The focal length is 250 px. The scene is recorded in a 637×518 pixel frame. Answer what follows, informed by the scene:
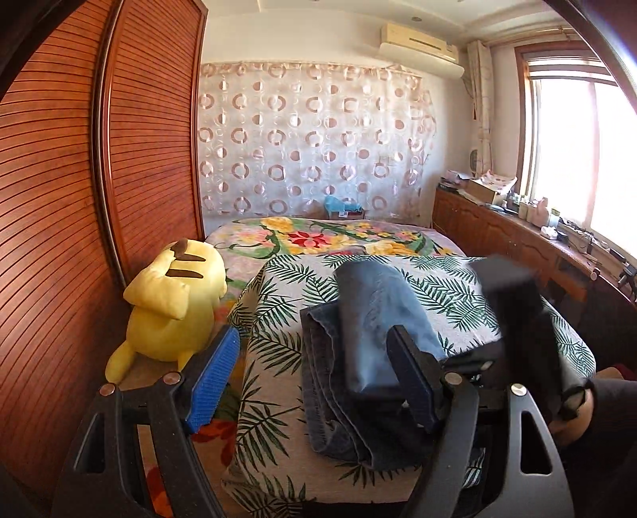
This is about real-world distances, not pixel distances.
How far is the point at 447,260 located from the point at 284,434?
53.2 centimetres

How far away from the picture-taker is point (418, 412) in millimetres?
68

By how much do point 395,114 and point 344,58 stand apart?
0.672 meters

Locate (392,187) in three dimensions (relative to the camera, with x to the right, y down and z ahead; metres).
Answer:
(0.710, -0.718, 2.043)

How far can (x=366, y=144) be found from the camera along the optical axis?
1874mm

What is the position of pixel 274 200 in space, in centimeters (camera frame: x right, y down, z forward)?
(-33.2, -56.6, 201.8)

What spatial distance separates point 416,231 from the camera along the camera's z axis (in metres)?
1.469

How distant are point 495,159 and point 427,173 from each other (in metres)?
0.703

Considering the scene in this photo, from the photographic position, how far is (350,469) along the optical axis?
0.161m

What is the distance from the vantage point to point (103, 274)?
0.470 metres

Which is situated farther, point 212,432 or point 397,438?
point 212,432

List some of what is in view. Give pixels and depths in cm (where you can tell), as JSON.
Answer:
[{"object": "yellow plush toy", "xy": [175, 307], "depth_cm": 41.8}, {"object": "wooden wardrobe doors", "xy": [80, 199]}, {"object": "floral bedspread", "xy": [327, 235], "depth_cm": 127.2}, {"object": "leaf-print cloth", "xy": [279, 399], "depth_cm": 22.9}]

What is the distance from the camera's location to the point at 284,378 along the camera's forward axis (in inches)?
10.00

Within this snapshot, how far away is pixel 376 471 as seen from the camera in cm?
15.8

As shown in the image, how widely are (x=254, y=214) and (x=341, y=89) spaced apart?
51.89 inches

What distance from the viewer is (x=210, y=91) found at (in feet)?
4.938

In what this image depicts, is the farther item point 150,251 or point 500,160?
point 500,160
